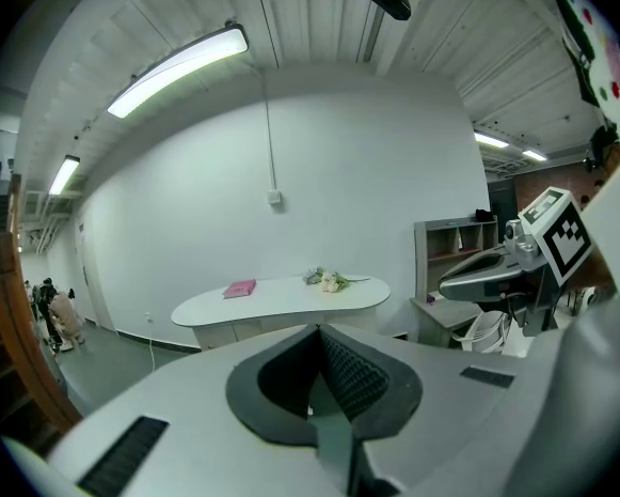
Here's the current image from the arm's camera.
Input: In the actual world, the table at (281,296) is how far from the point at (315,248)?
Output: 17.4 in
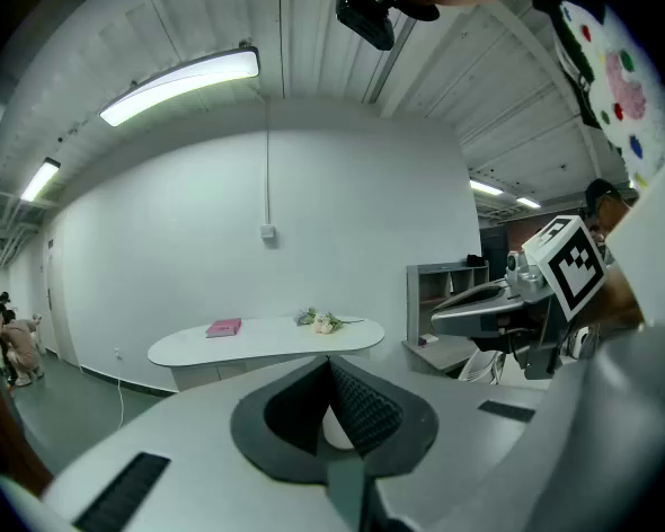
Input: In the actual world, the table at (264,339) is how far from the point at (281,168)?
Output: 44.6 in
